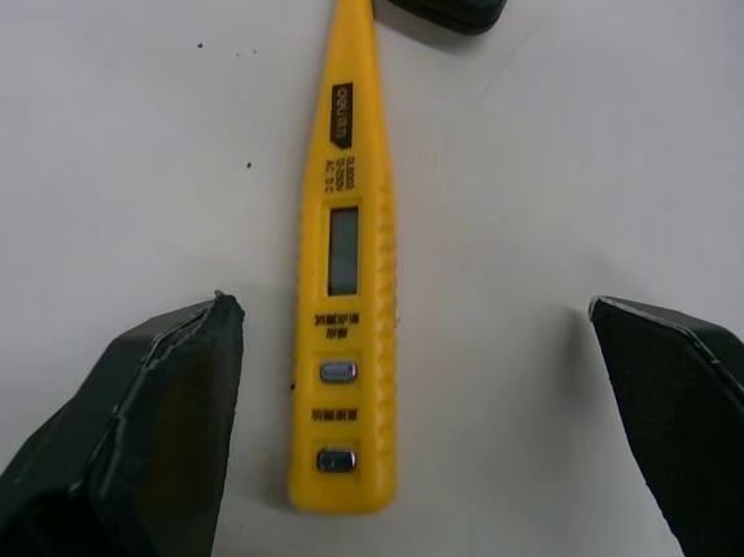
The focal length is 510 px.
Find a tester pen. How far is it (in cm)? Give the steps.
Position in the image: (345, 258)
Opposite edges: (301, 249), (394, 249)
Span in pixels = 394 - 301 = 93 px
True span ≈ 1.8 cm
Distance = focal length × true span / span in pixels = 510 × 1.8 / 93 = 9.9 cm
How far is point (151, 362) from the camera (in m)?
0.07
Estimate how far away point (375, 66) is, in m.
0.11
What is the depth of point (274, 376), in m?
0.10
